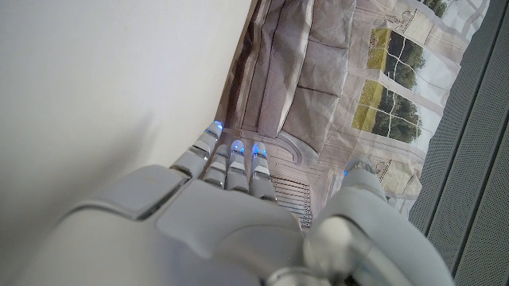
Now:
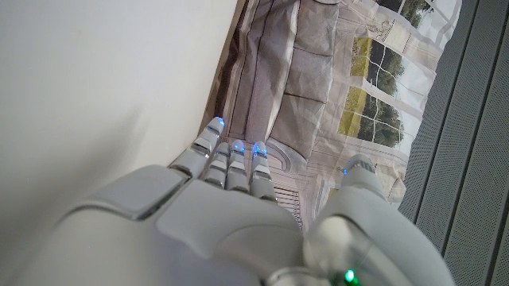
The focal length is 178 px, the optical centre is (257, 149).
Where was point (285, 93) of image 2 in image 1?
[299, 86]
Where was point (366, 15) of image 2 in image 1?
[385, 5]
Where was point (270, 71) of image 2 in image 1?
[283, 64]
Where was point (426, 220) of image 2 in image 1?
[444, 219]
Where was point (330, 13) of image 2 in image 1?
[347, 3]
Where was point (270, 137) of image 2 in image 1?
[282, 130]
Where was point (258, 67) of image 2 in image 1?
[272, 60]
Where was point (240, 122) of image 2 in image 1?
[253, 115]
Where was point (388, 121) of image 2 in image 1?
[405, 116]
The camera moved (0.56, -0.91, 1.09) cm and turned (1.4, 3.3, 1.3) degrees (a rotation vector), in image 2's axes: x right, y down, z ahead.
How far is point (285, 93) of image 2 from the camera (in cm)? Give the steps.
Match in image 1: (299, 86)
Lens distortion: small
Without the rotation = (299, 86) rotated by (-1.4, -3.3, -1.3) degrees = (287, 91)
Parallax in x = 287 - 285 = 2 px, too small to triangulate
Estimated depth ~ 62.8 cm
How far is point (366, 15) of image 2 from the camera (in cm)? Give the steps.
Match in image 1: (385, 5)
Lens distortion: small, but non-square pixels can throw off triangulation
Estimated depth ~ 69.0 cm
